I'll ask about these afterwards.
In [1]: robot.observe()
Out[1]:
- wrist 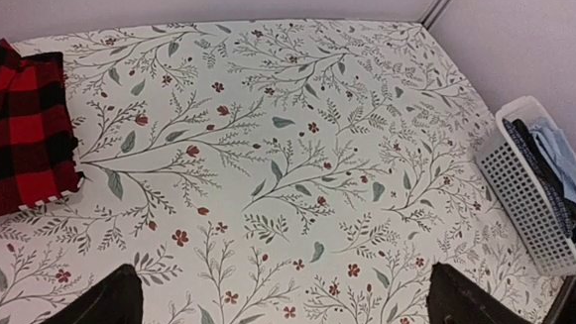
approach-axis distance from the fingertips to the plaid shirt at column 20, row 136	6.9 inches.
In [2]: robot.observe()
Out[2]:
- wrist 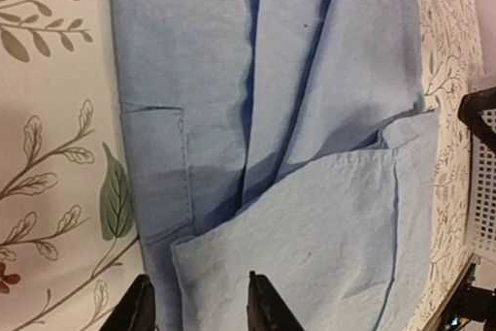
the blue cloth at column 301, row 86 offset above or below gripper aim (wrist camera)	Up by 1.4 inches.
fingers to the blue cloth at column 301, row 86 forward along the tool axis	3.2 inches.
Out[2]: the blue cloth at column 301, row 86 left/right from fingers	Right by 1.8 inches.
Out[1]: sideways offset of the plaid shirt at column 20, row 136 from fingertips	Left by 10.8 inches.
